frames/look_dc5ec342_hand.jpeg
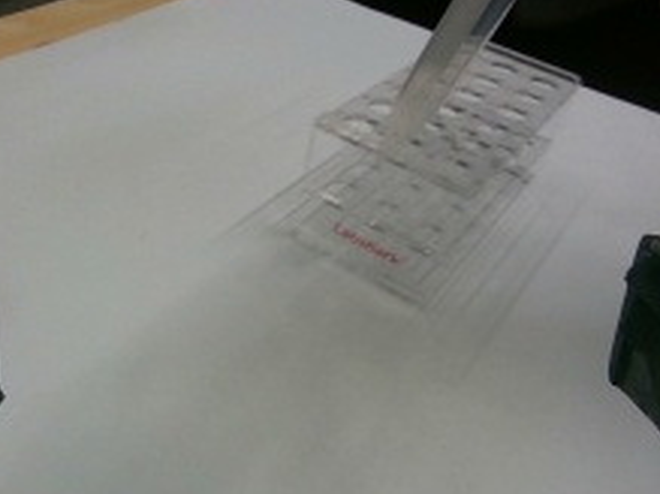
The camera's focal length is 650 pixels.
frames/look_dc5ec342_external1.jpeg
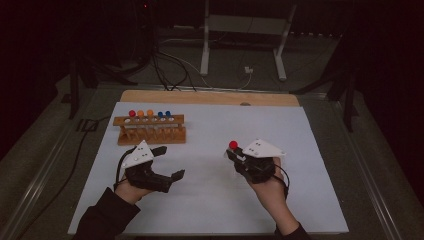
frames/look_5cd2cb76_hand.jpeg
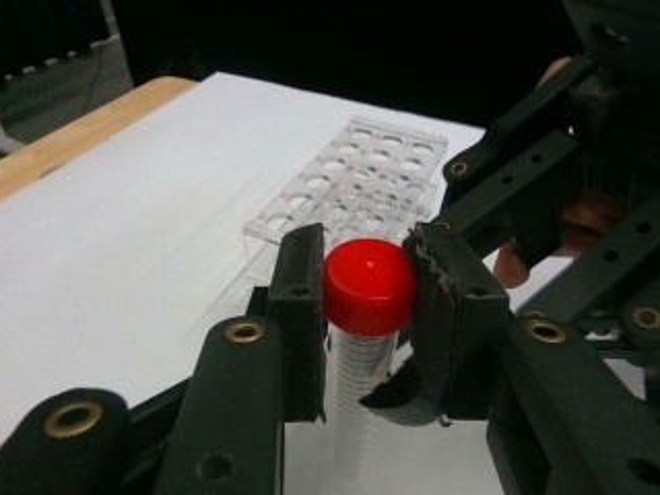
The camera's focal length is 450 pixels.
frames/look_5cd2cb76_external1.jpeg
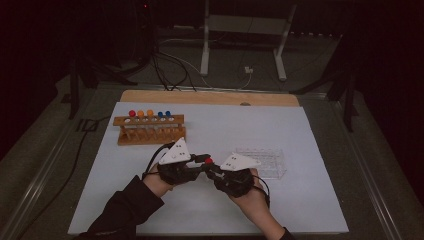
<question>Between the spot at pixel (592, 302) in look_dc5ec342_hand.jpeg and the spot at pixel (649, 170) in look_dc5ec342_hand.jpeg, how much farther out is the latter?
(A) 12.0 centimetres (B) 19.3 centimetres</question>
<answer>(A)</answer>
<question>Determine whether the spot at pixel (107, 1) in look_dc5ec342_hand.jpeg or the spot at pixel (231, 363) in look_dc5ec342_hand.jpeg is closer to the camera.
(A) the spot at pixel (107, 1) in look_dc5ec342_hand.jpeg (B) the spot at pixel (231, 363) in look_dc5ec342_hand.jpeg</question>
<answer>(B)</answer>
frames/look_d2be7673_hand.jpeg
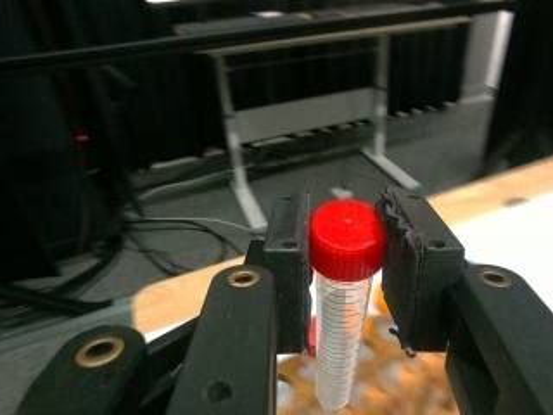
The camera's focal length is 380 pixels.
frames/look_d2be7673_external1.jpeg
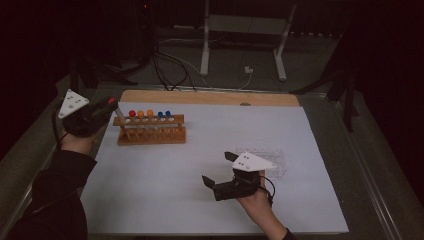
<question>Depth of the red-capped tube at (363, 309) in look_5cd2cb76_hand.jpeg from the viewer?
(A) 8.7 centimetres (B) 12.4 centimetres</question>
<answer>(A)</answer>
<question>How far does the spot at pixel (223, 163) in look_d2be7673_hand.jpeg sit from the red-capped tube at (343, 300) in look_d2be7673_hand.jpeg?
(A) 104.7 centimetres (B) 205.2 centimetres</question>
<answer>(B)</answer>
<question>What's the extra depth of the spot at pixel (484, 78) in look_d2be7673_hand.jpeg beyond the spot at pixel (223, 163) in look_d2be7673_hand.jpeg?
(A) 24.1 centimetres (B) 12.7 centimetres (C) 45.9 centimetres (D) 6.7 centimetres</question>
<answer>(C)</answer>
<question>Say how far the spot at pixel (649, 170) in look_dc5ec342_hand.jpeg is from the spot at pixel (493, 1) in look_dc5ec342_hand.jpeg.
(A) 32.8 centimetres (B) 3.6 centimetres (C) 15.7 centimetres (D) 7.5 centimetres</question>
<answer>(A)</answer>
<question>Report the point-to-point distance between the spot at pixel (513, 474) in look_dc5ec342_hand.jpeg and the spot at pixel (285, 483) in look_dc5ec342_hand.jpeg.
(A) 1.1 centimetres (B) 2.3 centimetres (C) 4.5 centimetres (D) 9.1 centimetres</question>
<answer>(D)</answer>
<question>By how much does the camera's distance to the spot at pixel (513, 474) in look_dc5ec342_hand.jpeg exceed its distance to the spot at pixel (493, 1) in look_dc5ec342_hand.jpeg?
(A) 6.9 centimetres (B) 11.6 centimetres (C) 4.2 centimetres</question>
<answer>(A)</answer>
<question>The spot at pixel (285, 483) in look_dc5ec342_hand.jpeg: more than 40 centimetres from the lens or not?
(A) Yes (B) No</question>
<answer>(B)</answer>
